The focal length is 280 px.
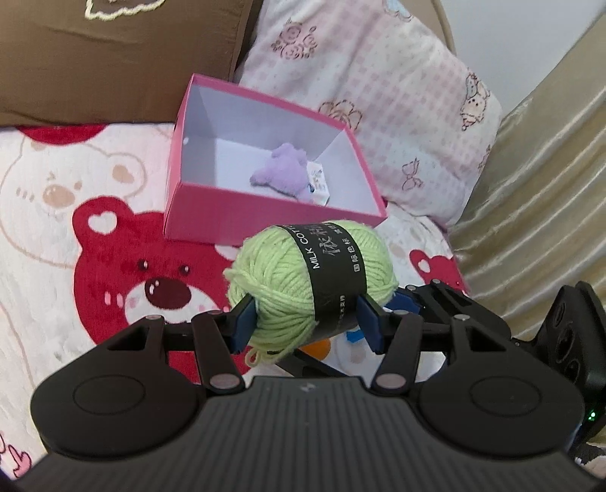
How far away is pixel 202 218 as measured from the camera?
0.290 metres

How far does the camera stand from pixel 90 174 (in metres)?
0.288

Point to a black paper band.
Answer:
[337, 271]

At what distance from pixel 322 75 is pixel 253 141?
0.551ft

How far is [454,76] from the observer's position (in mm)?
469

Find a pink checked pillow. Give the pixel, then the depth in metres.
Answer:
[378,91], 0.471 metres

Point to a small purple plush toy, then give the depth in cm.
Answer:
[282,170], 43.7 cm

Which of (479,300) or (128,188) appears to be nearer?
(128,188)

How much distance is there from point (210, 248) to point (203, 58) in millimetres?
283

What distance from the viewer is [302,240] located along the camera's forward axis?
14.4 centimetres

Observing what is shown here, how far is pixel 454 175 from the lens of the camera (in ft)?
2.018

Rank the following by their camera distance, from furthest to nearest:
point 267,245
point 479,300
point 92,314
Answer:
point 479,300
point 92,314
point 267,245

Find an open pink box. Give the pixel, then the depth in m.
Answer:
[211,212], 0.284 m

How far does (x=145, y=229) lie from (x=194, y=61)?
25.5 centimetres

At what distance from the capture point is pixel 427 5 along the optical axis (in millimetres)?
407

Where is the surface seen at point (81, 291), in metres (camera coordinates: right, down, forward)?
(-0.233, 0.061, 0.220)

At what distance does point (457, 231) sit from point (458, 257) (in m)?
0.101

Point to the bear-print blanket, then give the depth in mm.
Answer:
[95, 242], 257 mm

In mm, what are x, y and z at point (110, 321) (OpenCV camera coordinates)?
(-196, 89, 225)

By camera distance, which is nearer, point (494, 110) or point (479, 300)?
point (494, 110)

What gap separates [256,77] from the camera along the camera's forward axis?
16.74 inches

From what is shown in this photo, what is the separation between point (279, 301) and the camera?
13.2 centimetres
